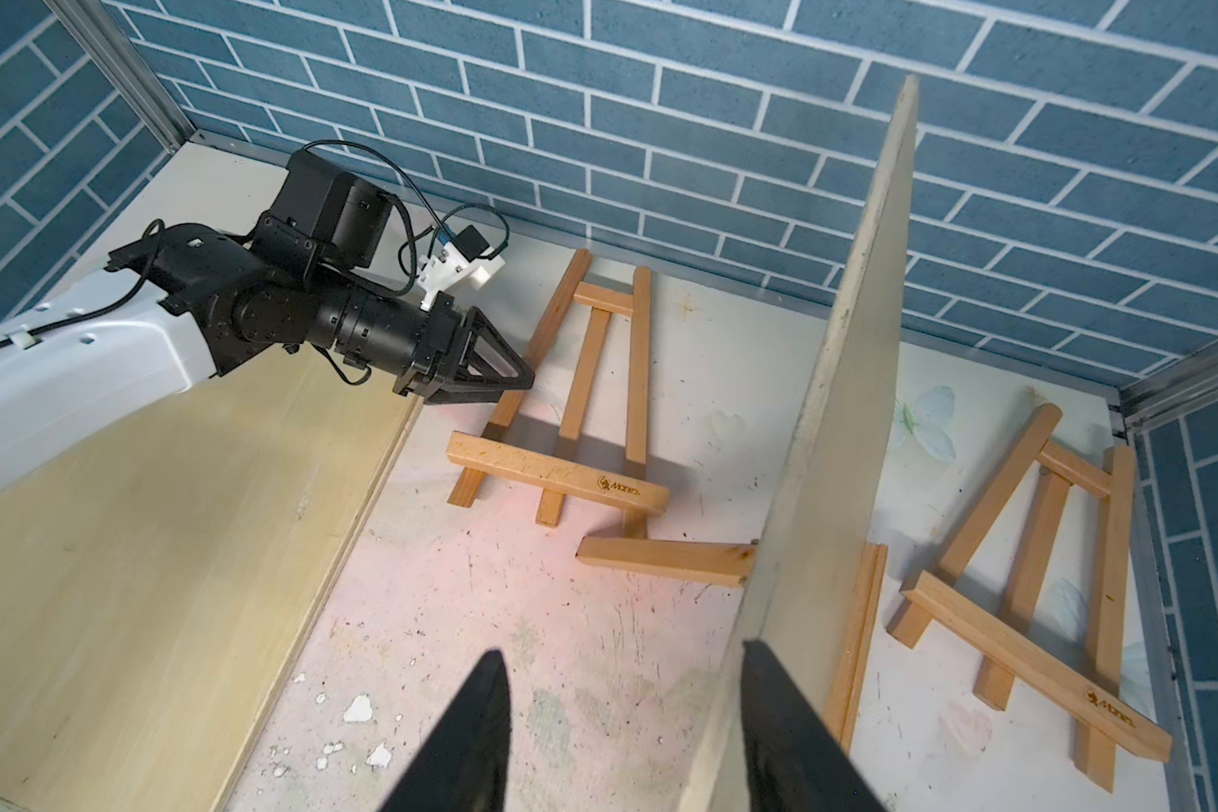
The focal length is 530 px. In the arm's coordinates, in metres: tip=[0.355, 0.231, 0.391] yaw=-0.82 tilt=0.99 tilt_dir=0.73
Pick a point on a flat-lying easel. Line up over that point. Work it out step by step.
Flat-lying easel: at (559, 480)
Where the gripper would land: (597, 687)
Error right in the image ≈ -0.037 m
Error up in the image ≈ 0.143 m
Image right, in the arm's axes = (cos(yaw), sin(yaw)) = (cos(-0.82), sin(-0.82)) = (0.682, -0.731)
Image up, in the arm's axes = (-sin(yaw), cos(yaw)) = (0.731, 0.682)
Move = error right × image right + error up × image up = -0.037 × (0.682, -0.731) + 0.143 × (0.731, 0.682) = (0.079, 0.125) m
Goal = tip + move = (0.355, 0.231) + (0.079, 0.125) = (0.434, 0.356) m
Length of the move = √(0.079² + 0.125²) = 0.148 m
Lined up before the move (within 0.02 m)? 0.148 ≥ 0.02, so no
